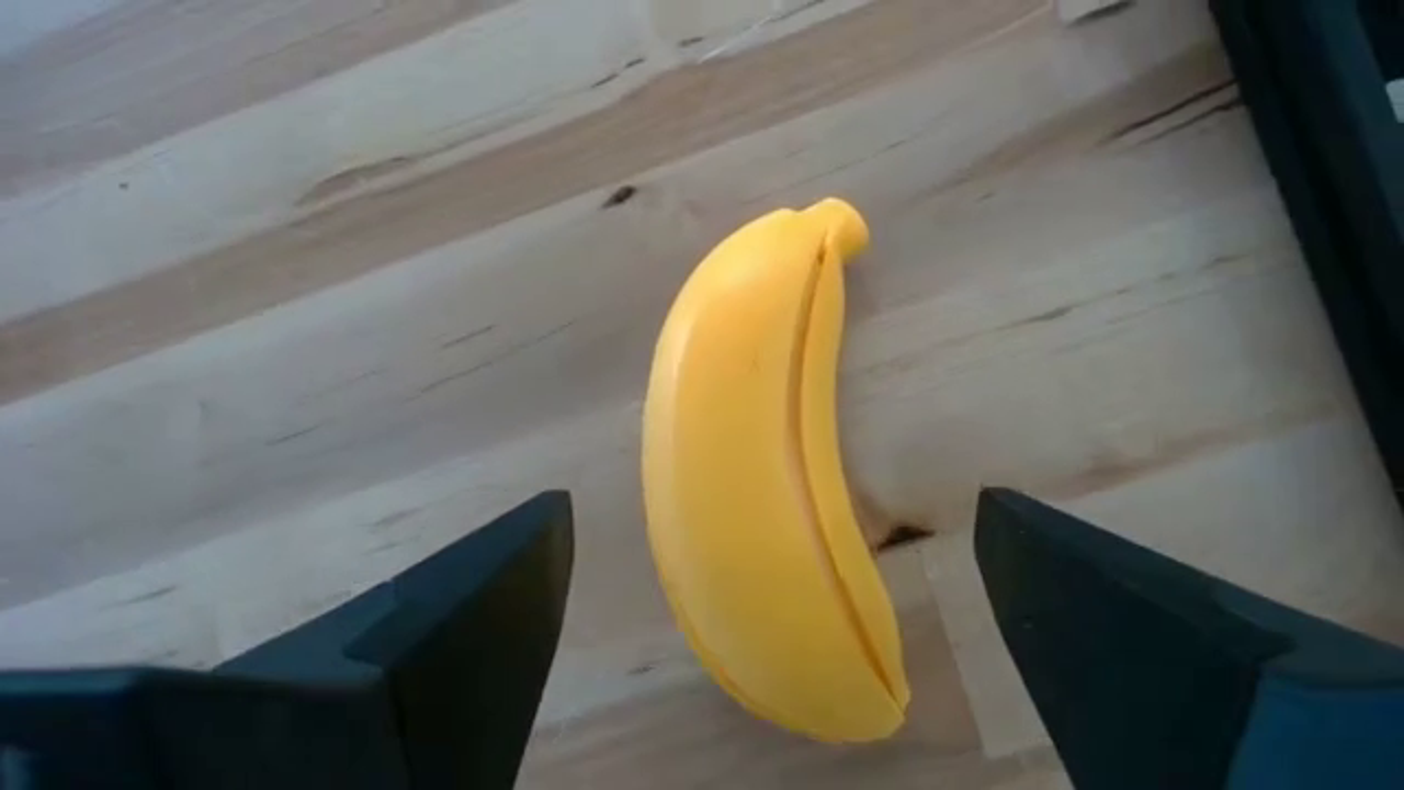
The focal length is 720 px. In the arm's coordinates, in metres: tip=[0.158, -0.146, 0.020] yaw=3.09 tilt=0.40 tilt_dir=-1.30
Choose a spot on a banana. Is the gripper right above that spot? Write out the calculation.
Banana: pixel (773, 556)
Where the gripper would land: (782, 507)
Gap right in the picture: about -0.001 m
Gap up in the picture: about -0.008 m
Picture right, in the arm's axes = (cos(yaw), sin(yaw)) = (cos(3.09), sin(3.09)) = (-0.999, 0.052)
Picture up, in the arm's axes = (-sin(yaw), cos(yaw)) = (-0.052, -0.999)
Move = gap right * picture right + gap up * picture up = -0.001 * (-0.999, 0.052) + (-0.008) * (-0.052, -0.999) = (0.001, 0.008) m
Goal = tip + move = (0.158, -0.146) + (0.001, 0.008) = (0.159, -0.138) m
Distance to move = sqrt(0.001^2 + 0.008^2) = 0.008 m
Lined up (within 0.02 m)? 0.008 < 0.02, so yes
